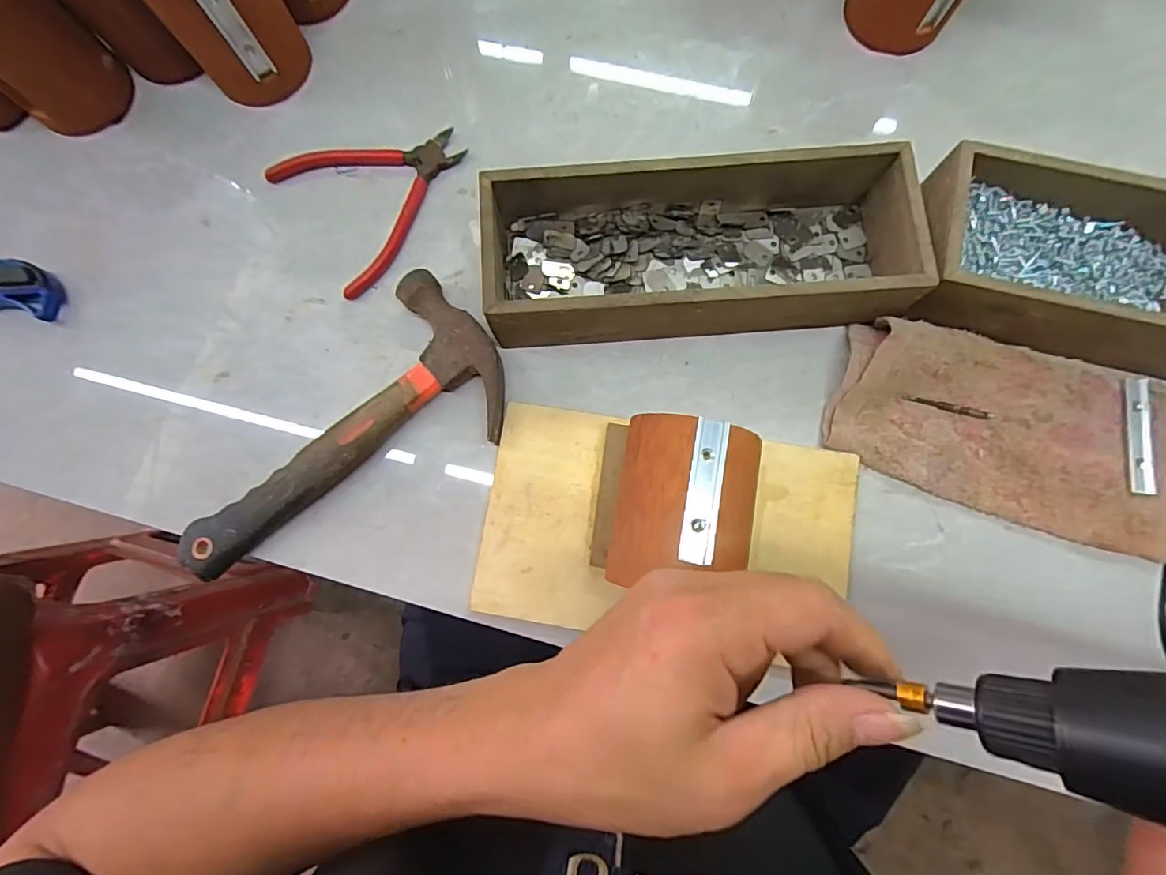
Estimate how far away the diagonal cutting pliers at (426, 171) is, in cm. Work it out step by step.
Edges: (264, 176), (466, 151)
Physical size across the view ≈ 15.3 cm
Size in the image = √((466 − 264)² + (176 − 151)²) = 204 px
Focal length ≈ 540 px
Depth = focal length × physical size ÷ size in the image = 540 × 15.3 ÷ 204 = 40.5 cm
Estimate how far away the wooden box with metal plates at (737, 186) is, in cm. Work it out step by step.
Edges: (481, 261), (929, 229)
Physical size across the view ≈ 30.9 cm
Size in the image = √((929 − 481)² + (261 − 229)²) = 449 px
Depth = focal length × physical size ÷ size in the image = 540 × 30.9 ÷ 449 = 37.2 cm
